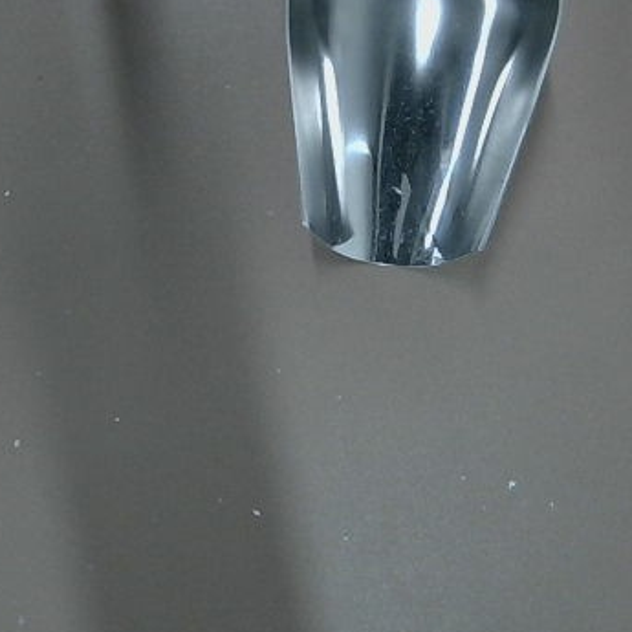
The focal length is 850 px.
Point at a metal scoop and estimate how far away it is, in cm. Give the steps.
Location: (424, 4)
Endpoints: (290, 22), (555, 22)
Apparent span = 555 - 290 = 265 px
Real span ≈ 9.5 cm
Distance from the camera = focal length * real span / apparent span = 850 * 9.5 / 265 = 30.5 cm
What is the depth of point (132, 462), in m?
0.344
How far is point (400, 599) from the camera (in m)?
0.338
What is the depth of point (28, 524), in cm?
34.6
